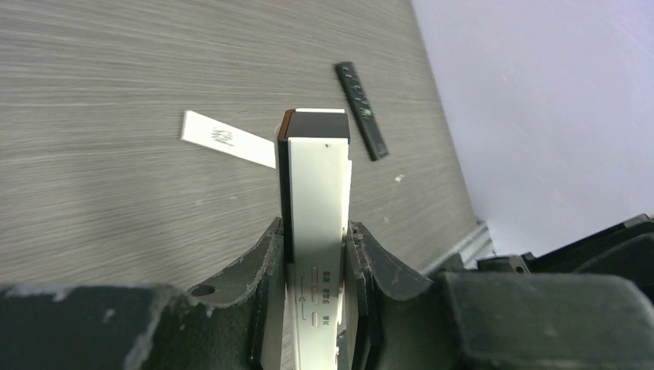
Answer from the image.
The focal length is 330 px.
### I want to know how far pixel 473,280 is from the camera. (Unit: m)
0.034

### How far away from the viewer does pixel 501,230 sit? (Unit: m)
0.752

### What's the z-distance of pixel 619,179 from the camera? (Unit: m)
0.611

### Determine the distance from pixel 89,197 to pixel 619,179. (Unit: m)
0.805

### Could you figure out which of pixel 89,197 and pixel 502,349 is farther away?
pixel 89,197

